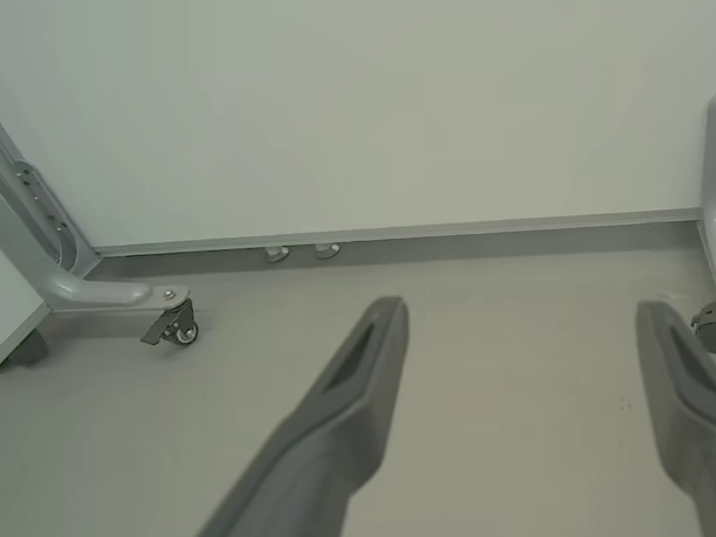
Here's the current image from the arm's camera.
Could you tell me how far apart the surface at (384, 235) and the surface at (174, 452) really are? Answer: 38.0 centimetres
Could you tell me how far apart the surface at (531, 123) and the surface at (270, 40) really are? Answer: 32.4 centimetres
Could you tell me how far apart the surface at (626, 7) and the surface at (377, 100) really are? Answer: 31.0 centimetres
